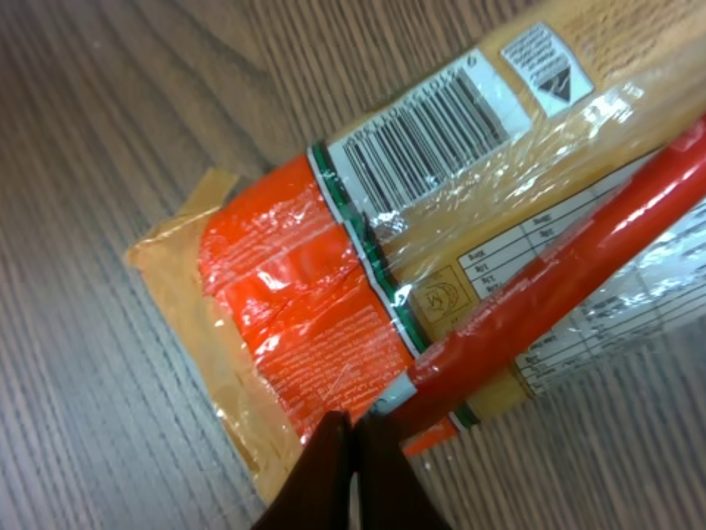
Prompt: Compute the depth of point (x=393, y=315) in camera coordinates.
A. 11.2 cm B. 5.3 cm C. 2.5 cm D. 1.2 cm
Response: A. 11.2 cm

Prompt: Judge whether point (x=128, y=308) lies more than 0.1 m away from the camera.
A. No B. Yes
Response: B. Yes

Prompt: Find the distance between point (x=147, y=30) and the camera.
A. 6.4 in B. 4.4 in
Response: A. 6.4 in

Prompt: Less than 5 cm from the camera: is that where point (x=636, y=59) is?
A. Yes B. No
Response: B. No

